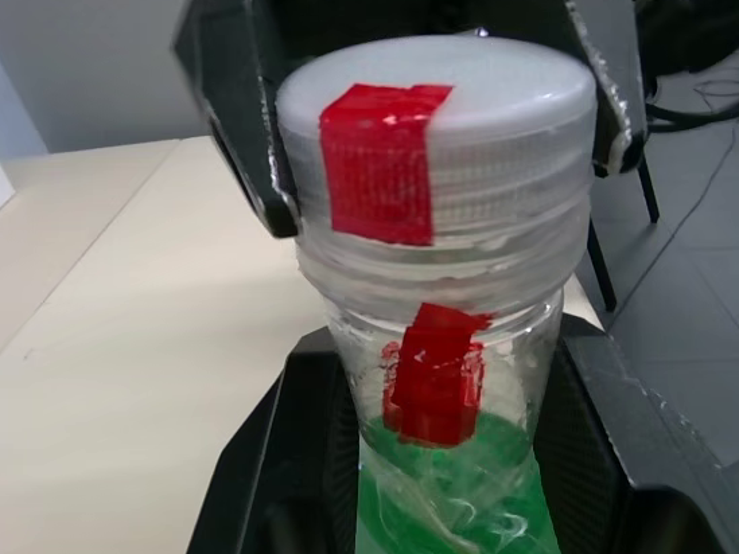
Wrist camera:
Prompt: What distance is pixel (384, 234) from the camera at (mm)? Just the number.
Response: 57

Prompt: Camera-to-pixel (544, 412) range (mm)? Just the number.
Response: 73

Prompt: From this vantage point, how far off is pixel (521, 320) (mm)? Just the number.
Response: 63

